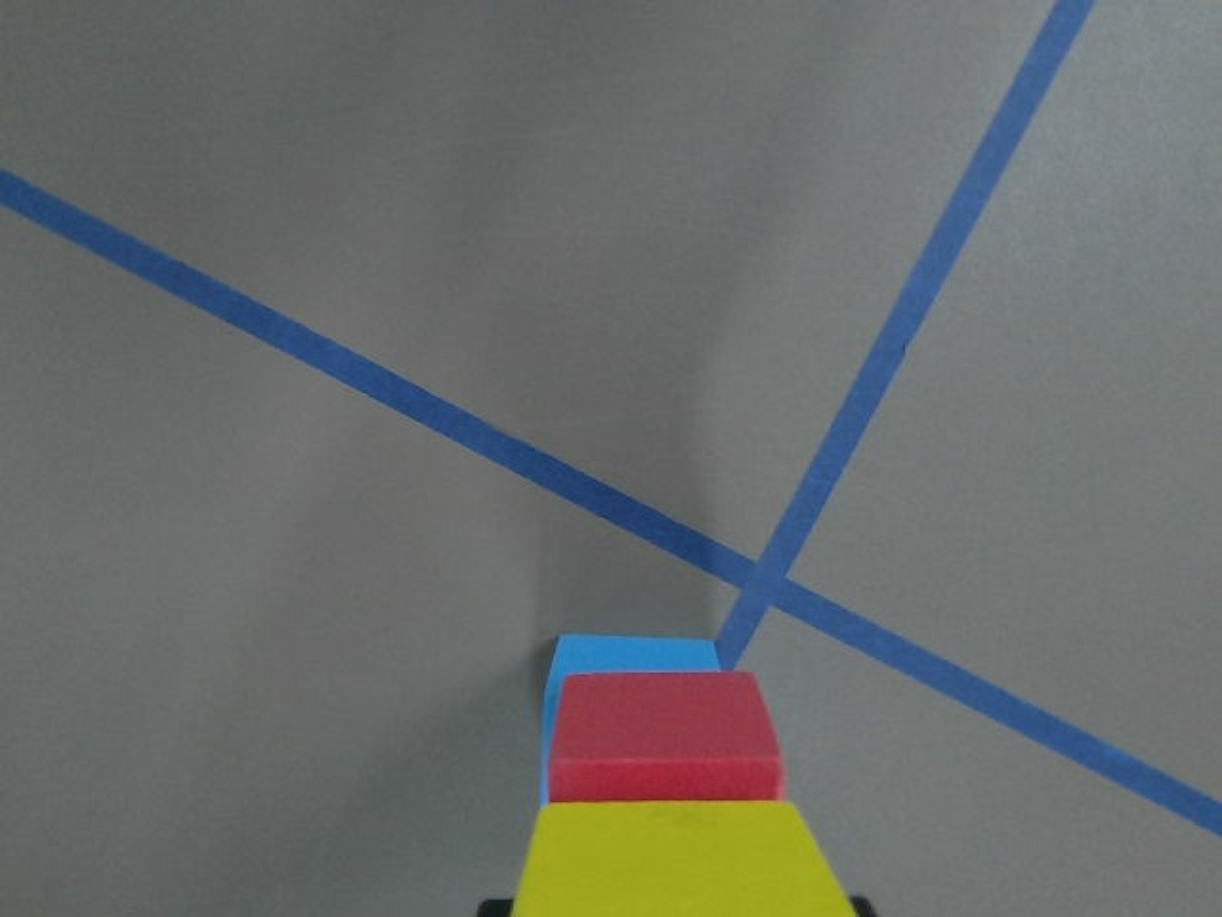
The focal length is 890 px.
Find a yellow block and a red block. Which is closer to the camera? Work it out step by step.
Yellow block: pixel (604, 858), depth ≈ 14.9 cm
Red block: pixel (642, 736), depth ≈ 19.3 cm
Comparison: 14.9 < 19.3
Answer: yellow block
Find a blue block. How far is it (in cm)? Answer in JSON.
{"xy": [583, 654], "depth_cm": 26.7}
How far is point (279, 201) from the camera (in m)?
0.27
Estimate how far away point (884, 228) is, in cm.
26.4
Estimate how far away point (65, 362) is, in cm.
27.5
